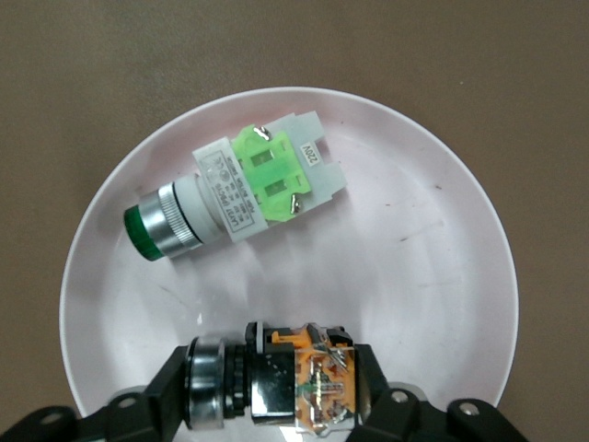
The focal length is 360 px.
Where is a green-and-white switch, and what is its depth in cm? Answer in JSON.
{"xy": [235, 193], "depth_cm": 12.8}
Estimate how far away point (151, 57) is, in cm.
15.1
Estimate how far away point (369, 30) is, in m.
0.155
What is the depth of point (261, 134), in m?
0.129
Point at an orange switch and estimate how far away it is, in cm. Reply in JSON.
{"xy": [294, 378], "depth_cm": 12.8}
